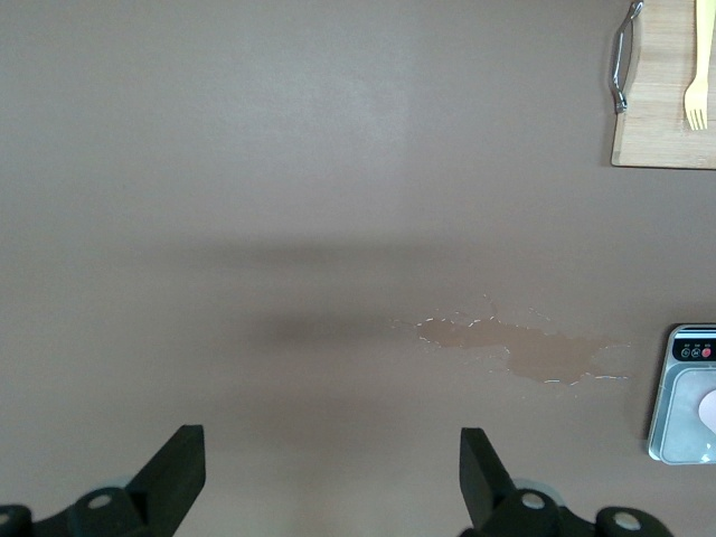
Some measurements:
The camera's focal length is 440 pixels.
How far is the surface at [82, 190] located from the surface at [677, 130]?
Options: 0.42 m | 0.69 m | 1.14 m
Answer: 0.69 m
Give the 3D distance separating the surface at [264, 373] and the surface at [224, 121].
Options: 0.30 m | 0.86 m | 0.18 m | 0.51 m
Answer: 0.30 m
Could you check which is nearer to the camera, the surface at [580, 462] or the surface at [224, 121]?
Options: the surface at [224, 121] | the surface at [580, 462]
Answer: the surface at [224, 121]
